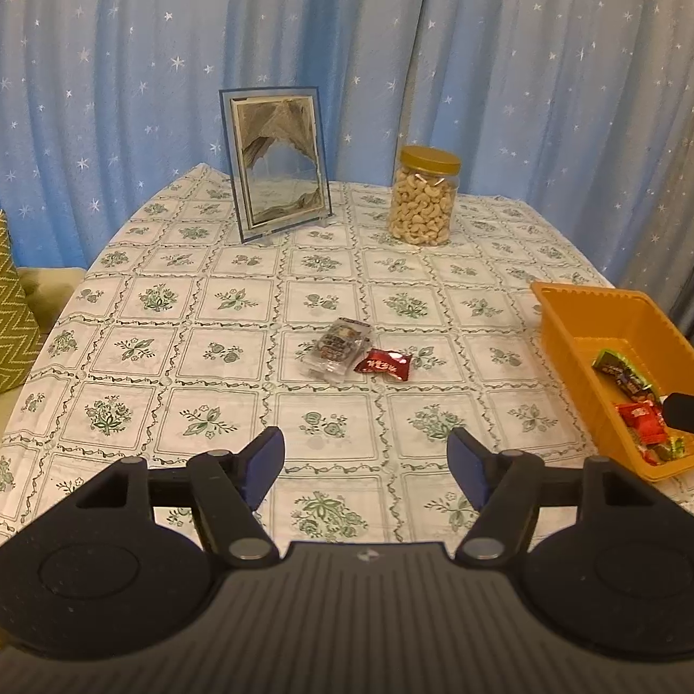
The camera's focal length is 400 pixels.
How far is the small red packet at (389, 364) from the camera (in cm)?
38.3
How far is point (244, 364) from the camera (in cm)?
37.7
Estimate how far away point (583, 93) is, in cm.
76.2
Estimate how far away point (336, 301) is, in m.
0.468
